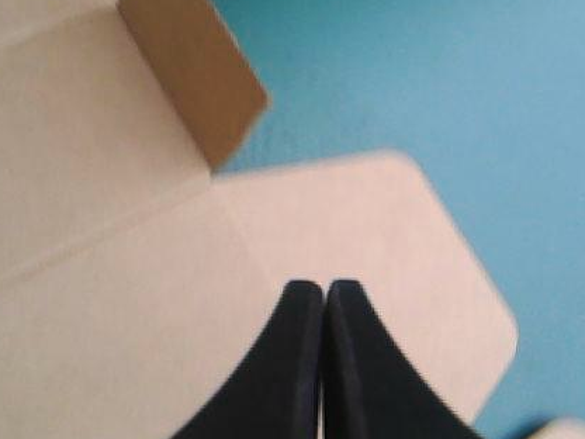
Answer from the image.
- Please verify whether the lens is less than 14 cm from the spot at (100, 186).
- no
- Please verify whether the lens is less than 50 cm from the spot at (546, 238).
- yes
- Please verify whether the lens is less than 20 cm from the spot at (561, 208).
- no
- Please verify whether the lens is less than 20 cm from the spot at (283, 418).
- yes
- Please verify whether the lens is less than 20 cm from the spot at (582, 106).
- no
